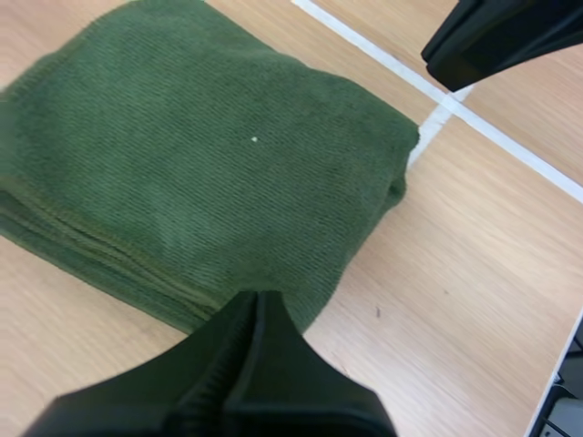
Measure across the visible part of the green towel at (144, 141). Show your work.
Physical size ~ 19.2 cm
Opposite edges: (22, 76), (354, 253)
Size in the image = sqrt((354 - 22)**2 + (253 - 76)**2) = 376 px
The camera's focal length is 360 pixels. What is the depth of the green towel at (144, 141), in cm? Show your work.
Depth = focal length * physical size / size in the image = 360 * 19.2 / 376 = 18.4 cm
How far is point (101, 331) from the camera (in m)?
0.184
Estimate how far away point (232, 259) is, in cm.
16.7
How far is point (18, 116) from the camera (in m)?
0.173
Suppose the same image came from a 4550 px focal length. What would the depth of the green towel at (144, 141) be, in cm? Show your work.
Depth = focal length * physical size / size in the image = 4550 * 19.2 / 376 = 232.3 cm
